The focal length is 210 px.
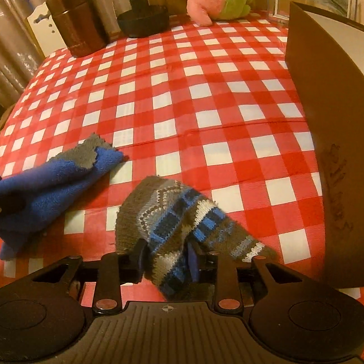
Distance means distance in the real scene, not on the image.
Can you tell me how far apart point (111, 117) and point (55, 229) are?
0.17 m

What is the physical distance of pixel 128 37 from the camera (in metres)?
0.41

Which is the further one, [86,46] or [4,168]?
[86,46]

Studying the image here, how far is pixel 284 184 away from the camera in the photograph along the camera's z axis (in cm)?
18.8

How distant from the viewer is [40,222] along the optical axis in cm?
18.3

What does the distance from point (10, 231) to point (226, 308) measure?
0.23 m

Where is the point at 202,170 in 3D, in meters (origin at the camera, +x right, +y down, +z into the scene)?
(0.020, -0.011, 0.209)

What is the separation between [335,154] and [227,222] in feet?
0.39

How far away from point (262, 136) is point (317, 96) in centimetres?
8.2

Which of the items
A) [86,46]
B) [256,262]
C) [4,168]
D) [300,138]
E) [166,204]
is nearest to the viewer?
[256,262]

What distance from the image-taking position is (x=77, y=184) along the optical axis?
7.88 inches

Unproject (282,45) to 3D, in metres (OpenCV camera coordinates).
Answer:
(0.201, -0.270, 0.314)

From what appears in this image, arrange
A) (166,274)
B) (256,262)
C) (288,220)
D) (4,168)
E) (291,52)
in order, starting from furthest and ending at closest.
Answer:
1. (4,168)
2. (291,52)
3. (288,220)
4. (166,274)
5. (256,262)

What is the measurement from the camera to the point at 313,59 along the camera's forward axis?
0.558 ft

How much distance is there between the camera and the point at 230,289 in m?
0.06

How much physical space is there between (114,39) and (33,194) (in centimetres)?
46.1

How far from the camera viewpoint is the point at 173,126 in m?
0.25

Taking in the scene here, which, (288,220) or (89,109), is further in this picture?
(89,109)

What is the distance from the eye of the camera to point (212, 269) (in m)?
0.09

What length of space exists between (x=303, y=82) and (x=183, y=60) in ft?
0.65

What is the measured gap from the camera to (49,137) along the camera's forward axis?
0.912 feet

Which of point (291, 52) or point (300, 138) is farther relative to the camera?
point (291, 52)

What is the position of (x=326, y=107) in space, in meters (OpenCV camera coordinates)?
(0.143, -0.074, 0.160)
